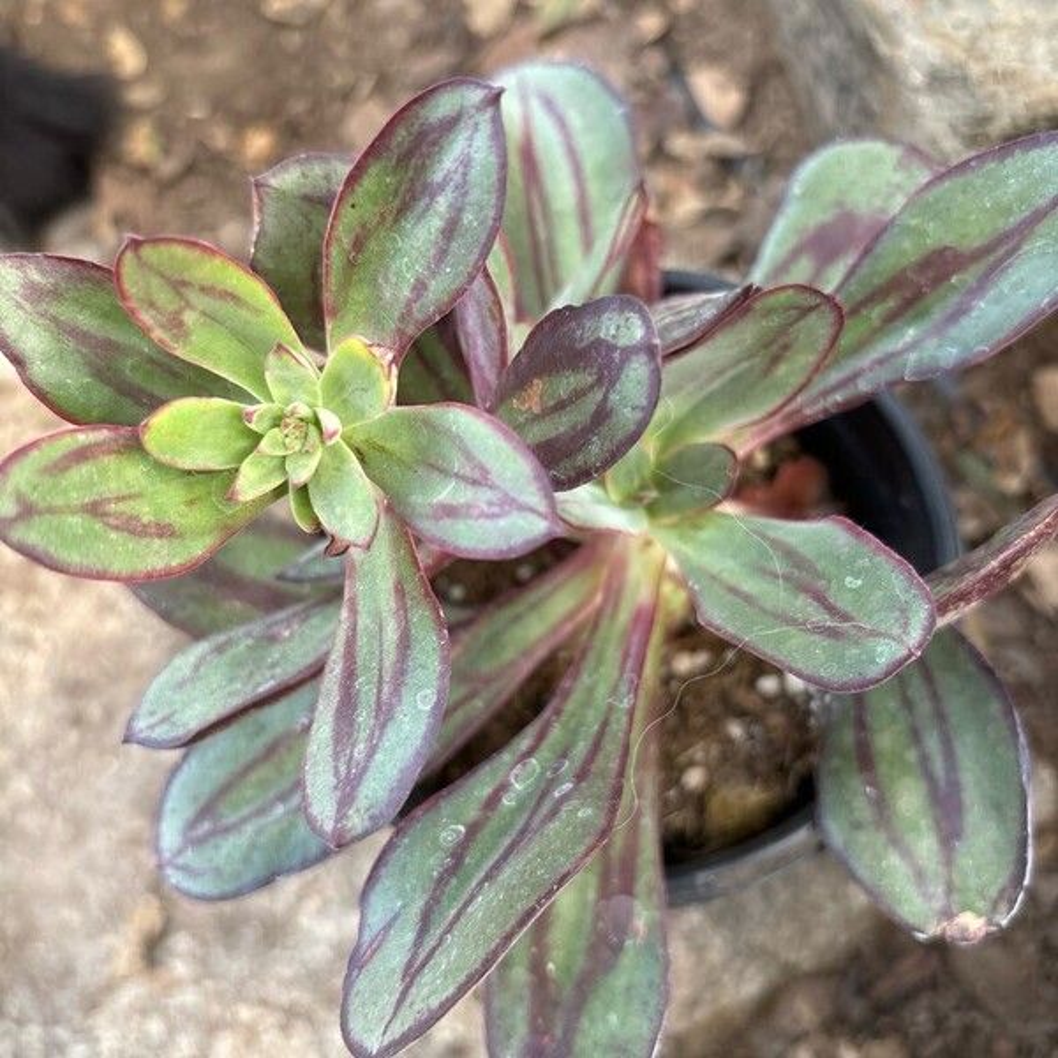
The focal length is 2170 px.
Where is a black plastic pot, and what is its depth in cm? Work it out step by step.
Pixel: (877, 505)
Endpoints: (750, 880), (887, 399)
Size in the image = √((887 − 750)² + (880 − 399)²) = 500 px
Actual size ≈ 9.7 cm
Distance = focal length × actual size / size in the image = 2170 × 9.7 / 500 = 42.1 cm
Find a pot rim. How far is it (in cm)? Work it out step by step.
Pixel: (801, 813)
Endpoints: (748, 882), (875, 395)
Size in the image = √((875 − 748)² + (882 − 395)²) = 503 px
Actual size ≈ 9.5 cm
Distance = focal length × actual size / size in the image = 2170 × 9.5 / 503 = 41.0 cm
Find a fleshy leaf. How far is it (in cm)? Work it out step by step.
Pixel: (376, 692)
Endpoints: (344, 843), (397, 519)
Size in the image = √((397 − 344)² + (843 − 519)²) = 328 px
Actual size ≈ 4.9 cm
Distance = focal length × actual size / size in the image = 2170 × 4.9 / 328 = 32.4 cm
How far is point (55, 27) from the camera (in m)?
0.588
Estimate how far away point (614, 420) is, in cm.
31.6
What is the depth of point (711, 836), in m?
0.421
